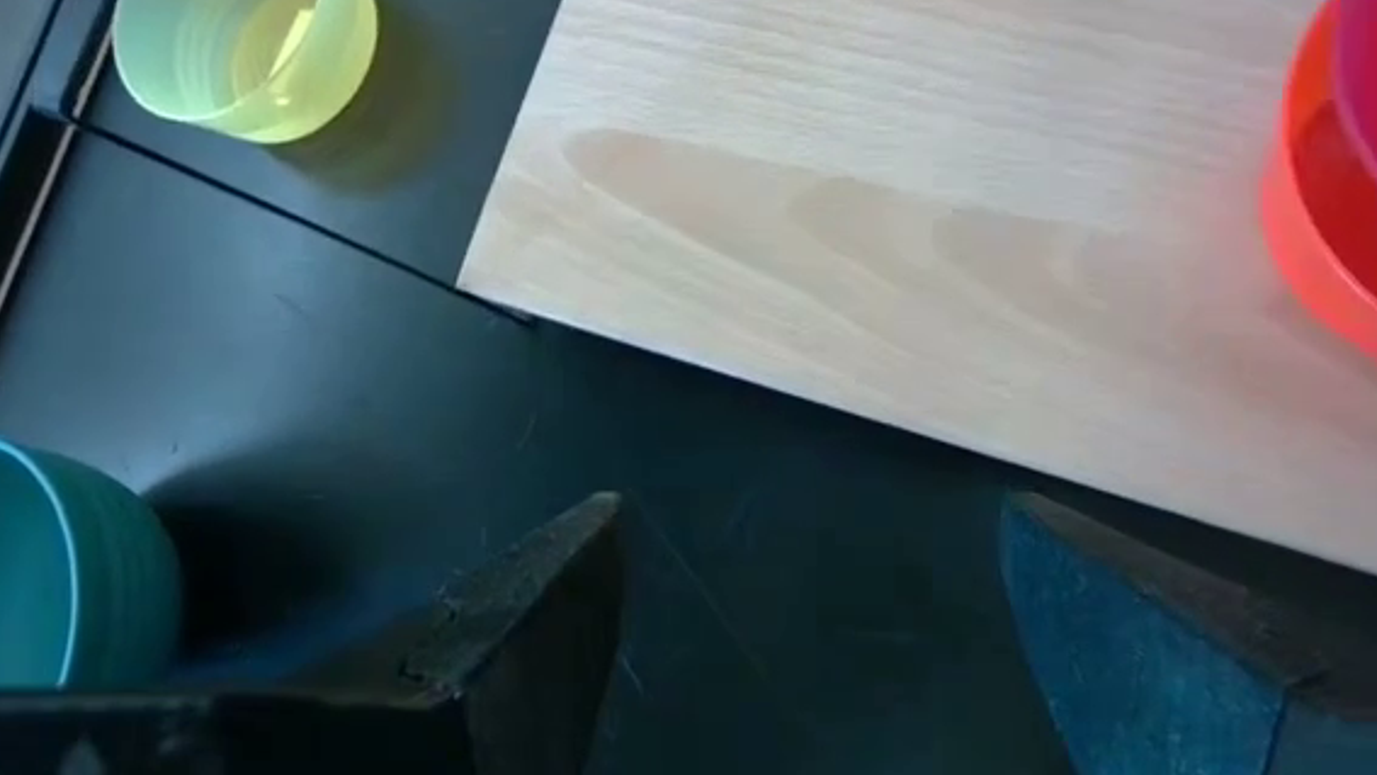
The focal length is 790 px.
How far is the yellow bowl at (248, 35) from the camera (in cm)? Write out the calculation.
Real size ≈ 12.4 cm
Edge pixels: (112, 44), (375, 44)
Size in the image = 375 - 112 = 263 px
Distance = focal length * real size / size in the image = 790 * 12.4 / 263 = 37.2 cm
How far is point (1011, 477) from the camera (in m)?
0.270
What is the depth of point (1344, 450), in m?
0.207
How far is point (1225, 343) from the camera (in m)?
0.219
